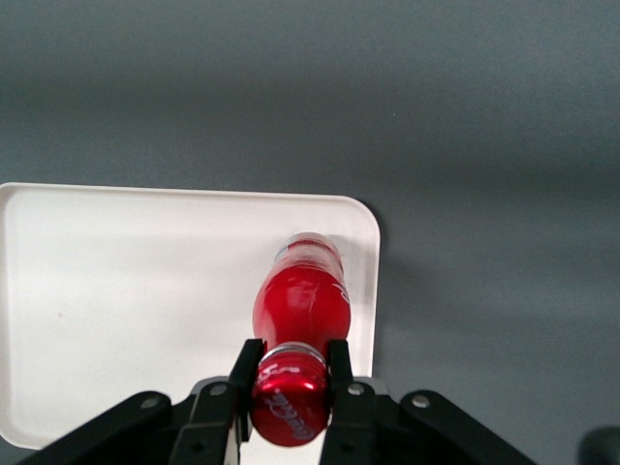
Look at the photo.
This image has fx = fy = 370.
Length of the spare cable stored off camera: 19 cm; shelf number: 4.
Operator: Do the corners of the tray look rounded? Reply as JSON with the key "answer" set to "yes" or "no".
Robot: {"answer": "yes"}
Operator: Distance of point column 370, row 22 from the lens? Report lengths in centimetres. Return JSON.
Robot: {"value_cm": 30.1}
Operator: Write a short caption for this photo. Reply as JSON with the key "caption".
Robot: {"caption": "A black gripper holding a red bottle over a white tray"}
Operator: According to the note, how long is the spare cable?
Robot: 19 cm
Operator: Which of point column 524, row 148 and the tray near column 116, row 291 is at the front, depth-wise? Return JSON.
Robot: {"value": "point column 524, row 148"}
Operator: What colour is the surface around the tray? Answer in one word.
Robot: Grey
